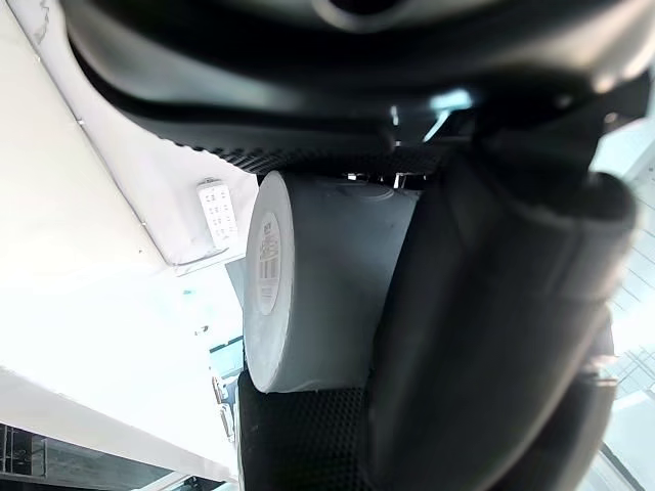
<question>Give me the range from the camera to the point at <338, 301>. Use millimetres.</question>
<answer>The depth is 73 mm.</answer>
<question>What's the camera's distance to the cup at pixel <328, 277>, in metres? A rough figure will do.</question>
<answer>Around 0.07 m.</answer>
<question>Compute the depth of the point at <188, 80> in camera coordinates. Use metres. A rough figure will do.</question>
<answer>It's 0.05 m away.</answer>
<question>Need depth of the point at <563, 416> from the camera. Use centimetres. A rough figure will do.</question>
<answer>Maybe 6 cm.</answer>
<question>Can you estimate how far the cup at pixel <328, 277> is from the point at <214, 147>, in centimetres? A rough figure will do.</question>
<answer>Around 4 cm, point to point.</answer>
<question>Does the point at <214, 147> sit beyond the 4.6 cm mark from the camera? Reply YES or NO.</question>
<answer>YES</answer>
